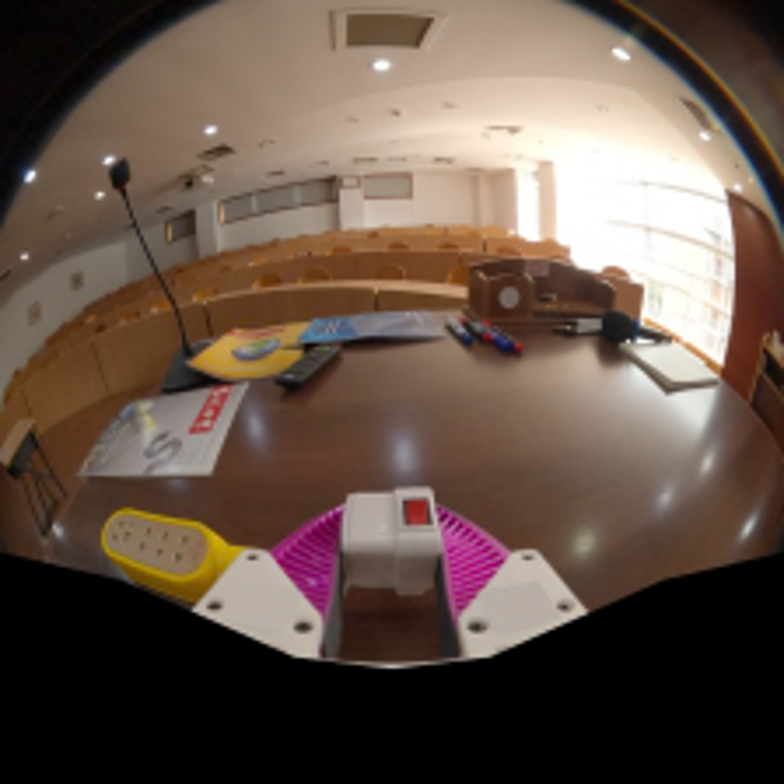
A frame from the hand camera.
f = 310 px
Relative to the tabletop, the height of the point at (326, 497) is 0.0cm.
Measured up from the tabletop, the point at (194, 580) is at 3.6cm.
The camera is 20.4cm above the tabletop.
